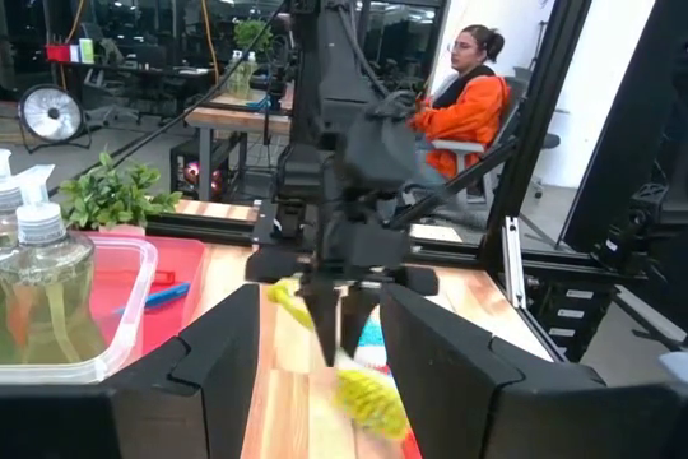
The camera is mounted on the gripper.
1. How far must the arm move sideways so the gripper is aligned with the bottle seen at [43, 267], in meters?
0.158 m to the left or so.
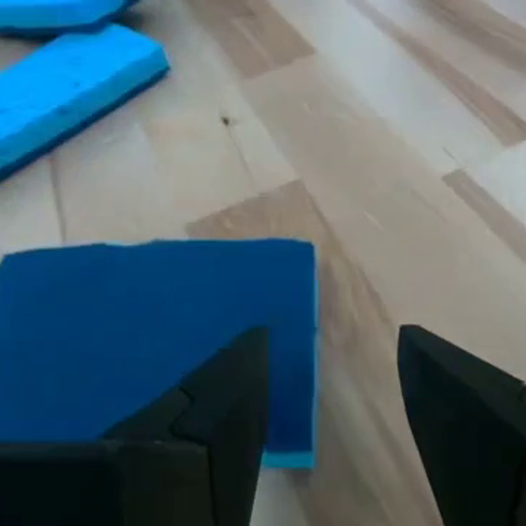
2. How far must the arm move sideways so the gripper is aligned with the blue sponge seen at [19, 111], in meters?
0.131 m to the left or so.
